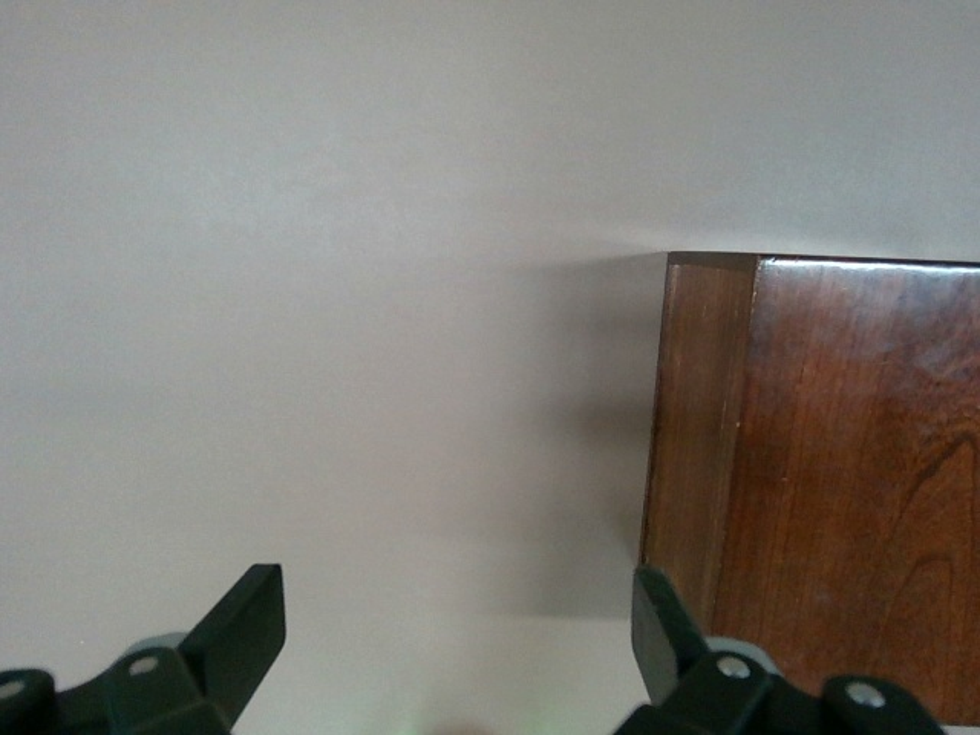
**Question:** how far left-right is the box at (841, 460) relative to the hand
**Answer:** 24.9cm to the right.

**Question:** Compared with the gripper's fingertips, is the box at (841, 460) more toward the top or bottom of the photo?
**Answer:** Top.

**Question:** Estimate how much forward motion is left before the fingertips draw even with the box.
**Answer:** Approximately 24.2cm.

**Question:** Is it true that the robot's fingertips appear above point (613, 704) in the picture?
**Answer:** Yes.

